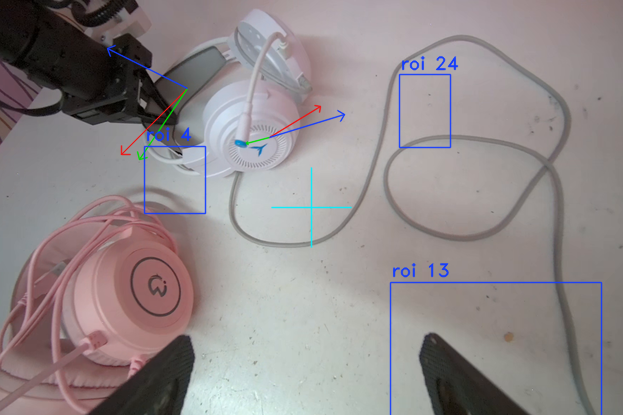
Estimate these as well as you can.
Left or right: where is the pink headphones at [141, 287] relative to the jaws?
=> left
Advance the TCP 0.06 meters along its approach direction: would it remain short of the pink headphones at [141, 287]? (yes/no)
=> yes
